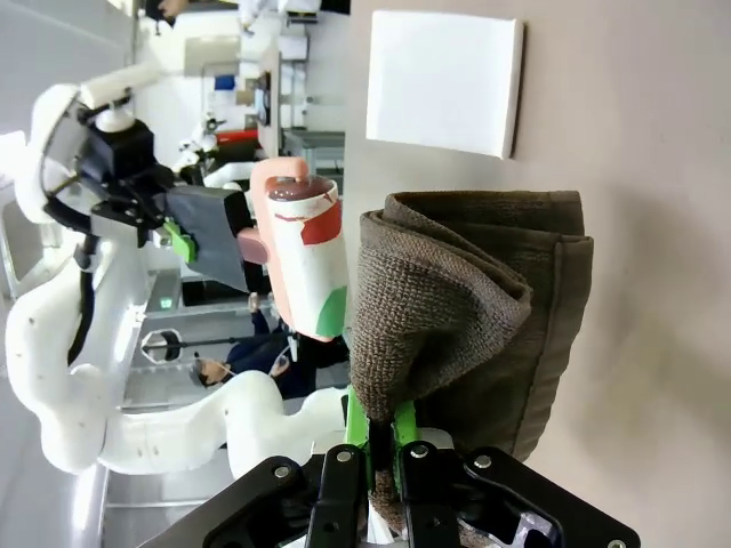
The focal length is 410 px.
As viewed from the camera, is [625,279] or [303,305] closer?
[625,279]

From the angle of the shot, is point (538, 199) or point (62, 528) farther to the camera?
point (62, 528)

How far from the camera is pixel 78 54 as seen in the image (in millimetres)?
2694

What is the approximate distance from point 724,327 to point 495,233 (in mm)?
127

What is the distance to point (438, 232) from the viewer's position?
0.403ft

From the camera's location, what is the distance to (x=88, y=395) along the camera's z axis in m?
0.552

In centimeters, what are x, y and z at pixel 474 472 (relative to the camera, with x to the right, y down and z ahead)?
(2.6, 4.5, 9.0)

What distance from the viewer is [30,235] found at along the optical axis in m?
2.174

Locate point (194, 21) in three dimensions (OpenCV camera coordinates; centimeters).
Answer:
(-200.1, -304.9, 391.7)

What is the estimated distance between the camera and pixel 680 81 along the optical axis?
0.477 ft

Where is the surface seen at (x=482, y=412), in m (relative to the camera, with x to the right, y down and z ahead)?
(0.042, 0.048, 0.143)

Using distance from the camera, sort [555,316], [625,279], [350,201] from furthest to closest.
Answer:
[350,201] → [625,279] → [555,316]

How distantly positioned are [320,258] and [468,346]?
155mm

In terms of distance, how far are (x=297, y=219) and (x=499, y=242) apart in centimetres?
13.6

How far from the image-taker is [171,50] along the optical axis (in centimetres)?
402.0

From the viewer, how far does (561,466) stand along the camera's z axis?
10.15 inches

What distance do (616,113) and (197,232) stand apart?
12.41 inches

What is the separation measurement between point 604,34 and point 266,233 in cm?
25.1

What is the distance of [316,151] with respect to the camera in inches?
80.83

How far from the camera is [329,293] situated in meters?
0.275

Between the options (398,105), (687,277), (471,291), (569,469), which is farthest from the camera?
(398,105)

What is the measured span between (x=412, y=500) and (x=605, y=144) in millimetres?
218

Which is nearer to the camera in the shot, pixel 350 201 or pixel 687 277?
pixel 687 277
